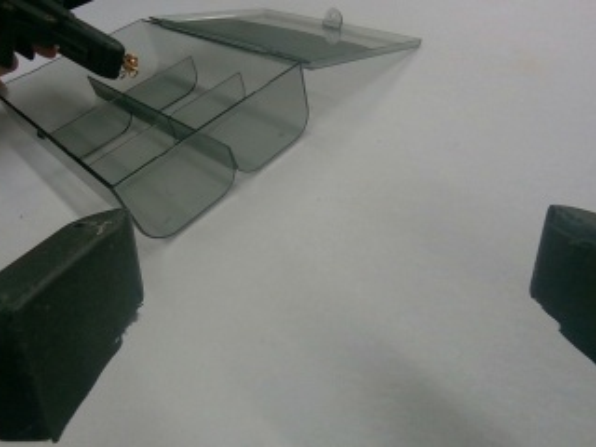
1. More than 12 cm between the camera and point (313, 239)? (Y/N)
Y
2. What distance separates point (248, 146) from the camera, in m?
I'd estimate 0.225 m.
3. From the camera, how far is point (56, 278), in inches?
2.4 in.
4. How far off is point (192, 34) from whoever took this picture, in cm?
About 28.4 cm from the camera.
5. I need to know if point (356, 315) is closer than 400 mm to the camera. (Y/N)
Y
